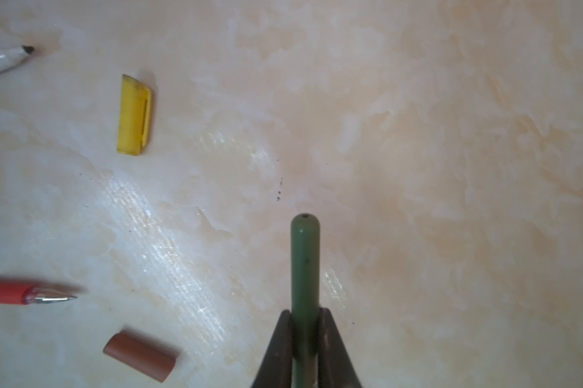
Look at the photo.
<question>How long is the brown cap at pixel x=126, y=348, measured along its longest visible side? [meters] Tell me briefly.</question>
<answer>Approximately 0.042 m.</answer>
<question>Distance, the yellow cap at pixel x=135, y=93 to the brown cap at pixel x=126, y=348? [meters] Tell me briefly.</question>
<answer>It's about 0.146 m.</answer>
<question>Estimate the distance between the camera and the yellow cap at pixel x=135, y=93. [meters] Tell me briefly.</question>
<answer>0.129 m or so.</answer>
<question>From where this photo was taken, how far away is the brown cap at pixel x=126, y=348? [meters] Tell me briefly.</question>
<answer>Around 0.142 m.</answer>
